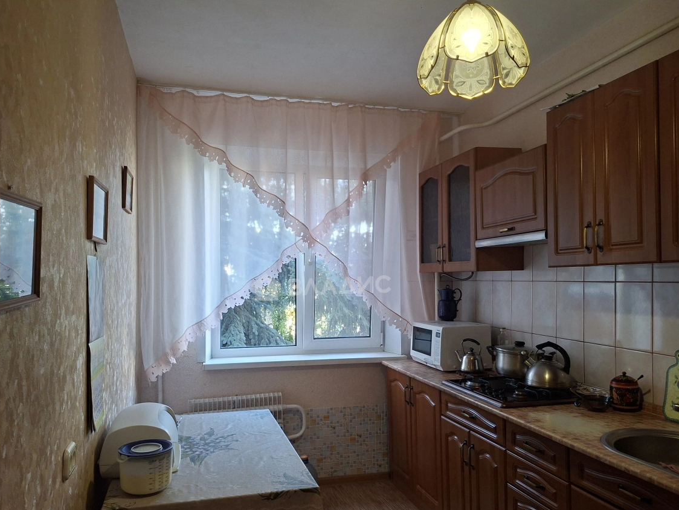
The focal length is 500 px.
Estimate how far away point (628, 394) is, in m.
2.19
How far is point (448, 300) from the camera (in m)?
3.57
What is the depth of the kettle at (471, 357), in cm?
316.4
